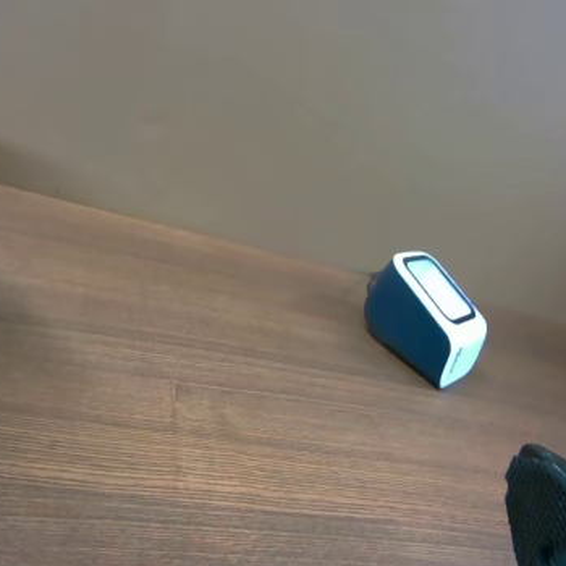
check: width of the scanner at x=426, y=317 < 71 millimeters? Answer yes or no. No
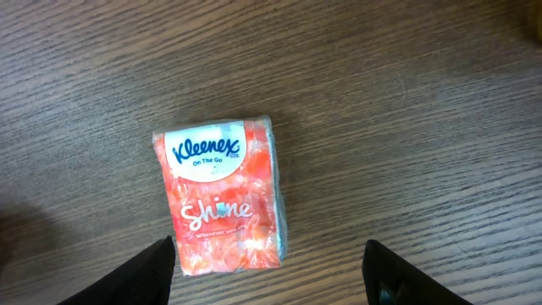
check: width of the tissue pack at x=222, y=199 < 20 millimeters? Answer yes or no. No
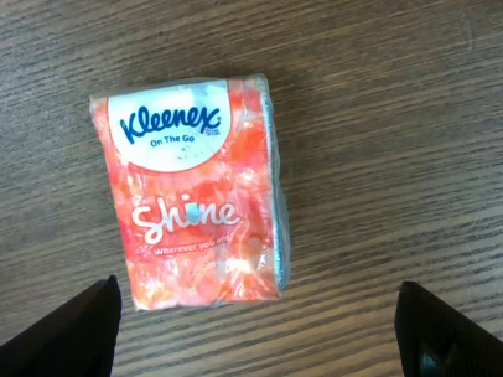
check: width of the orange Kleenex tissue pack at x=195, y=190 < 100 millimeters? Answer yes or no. Yes
